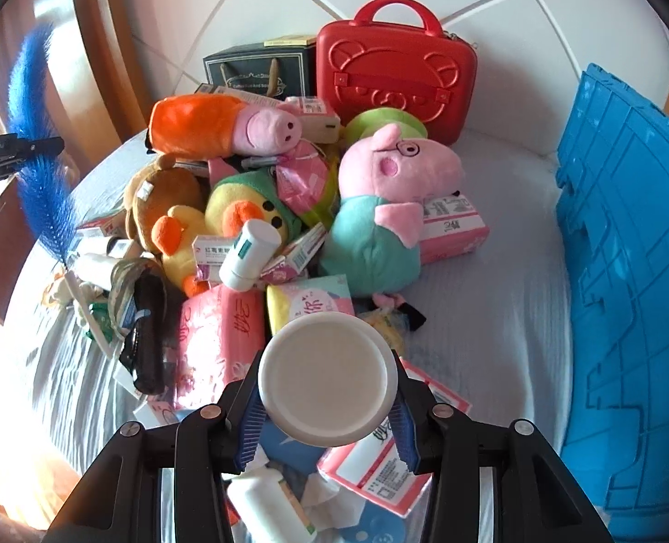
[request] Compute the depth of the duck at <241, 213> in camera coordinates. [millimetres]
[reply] About 260 millimetres.
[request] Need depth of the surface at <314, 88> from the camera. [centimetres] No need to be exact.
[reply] About 50 centimetres.
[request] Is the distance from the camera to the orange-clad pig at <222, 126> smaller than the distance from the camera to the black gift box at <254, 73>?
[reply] Yes.
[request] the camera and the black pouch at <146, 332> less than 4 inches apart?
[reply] No.
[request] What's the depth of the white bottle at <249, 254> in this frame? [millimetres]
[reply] About 218 millimetres.
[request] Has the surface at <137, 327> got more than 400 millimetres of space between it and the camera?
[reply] No.
